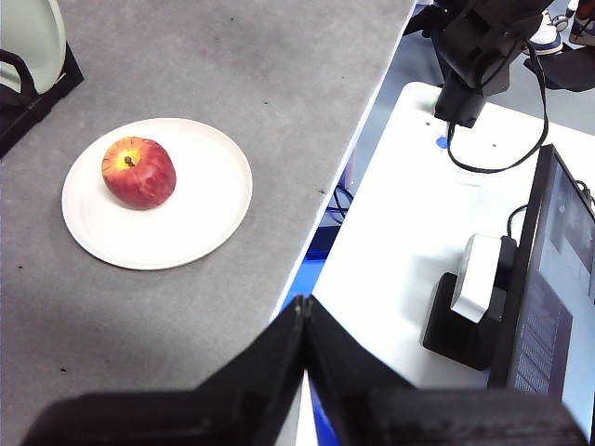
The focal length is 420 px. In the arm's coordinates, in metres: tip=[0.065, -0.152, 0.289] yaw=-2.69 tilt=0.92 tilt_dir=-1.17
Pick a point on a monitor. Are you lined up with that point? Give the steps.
Monitor: at (544, 355)
Where the gripper would land if lowered vertically: (286, 426)
Gap right in the picture ≈ 0.198 m
Gap up in the picture ≈ 0.039 m
Picture right, in the arm's axes = (cos(yaw), sin(yaw)) = (cos(-2.69), sin(-2.69)) = (-0.900, -0.436)
Picture up, in the arm's axes = (-sin(yaw), cos(yaw)) = (0.436, -0.900)
Move = gap right × picture right + gap up × picture up = 0.198 × (-0.900, -0.436) + 0.039 × (0.436, -0.900) = (-0.161, -0.121) m
Target = tip + move = (0.065, -0.152) + (-0.161, -0.121) = (-0.096, -0.273) m
Distance to move = √((-0.161)² + (-0.121)²) = 0.201 m
Lined up (within 0.02 m)? 0.201 ≥ 0.02, so no
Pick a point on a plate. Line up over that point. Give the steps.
Plate: at (172, 234)
Where the gripper would land if lowered vertically: (286, 426)
Gap right in the picture ≈ -0.127 m
Gap up in the picture ≈ 0.189 m
Picture right, in the arm's axes = (cos(yaw), sin(yaw)) = (cos(-2.69), sin(-2.69)) = (-0.900, -0.436)
Picture up, in the arm's axes = (-sin(yaw), cos(yaw)) = (0.436, -0.900)
Move = gap right × picture right + gap up × picture up = -0.127 × (-0.900, -0.436) + 0.189 × (0.436, -0.900) = (0.197, -0.115) m
Target = tip + move = (0.065, -0.152) + (0.197, -0.115) = (0.262, -0.267) m
Distance to move = √(0.197² + (-0.115)²) = 0.228 m
Lined up already (within 0.02 m)? 0.228 ≥ 0.02, so no
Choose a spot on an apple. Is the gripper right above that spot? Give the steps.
Apple: at (137, 167)
Where the gripper would land if lowered vertically: (286, 426)
Gap right in the picture ≈ -0.161 m
Gap up in the picture ≈ 0.239 m
Picture right, in the arm's axes = (cos(yaw), sin(yaw)) = (cos(-2.69), sin(-2.69)) = (-0.900, -0.436)
Picture up, in the arm's axes = (-sin(yaw), cos(yaw)) = (0.436, -0.900)
Move = gap right × picture right + gap up × picture up = -0.161 × (-0.900, -0.436) + 0.239 × (0.436, -0.900) = (0.249, -0.145) m
Target = tip + move = (0.065, -0.152) + (0.249, -0.145) = (0.314, -0.297) m
Distance to move = √(0.249² + (-0.145)²) = 0.288 m
Lined up (within 0.02 m)? 0.288 ≥ 0.02, so no
